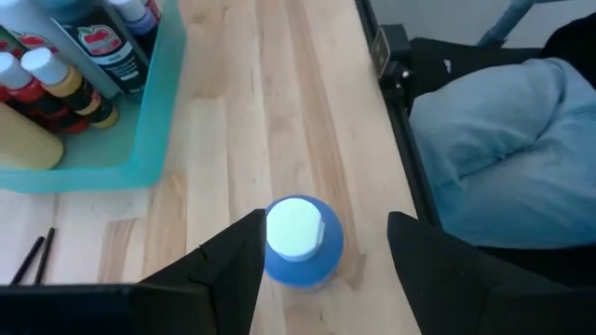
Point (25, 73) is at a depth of 28.3 cm.
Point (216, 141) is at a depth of 34.3 cm.
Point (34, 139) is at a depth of 31.0 cm.
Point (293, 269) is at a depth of 14.8 cm.
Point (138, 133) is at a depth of 27.8 cm.
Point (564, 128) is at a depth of 44.9 cm.
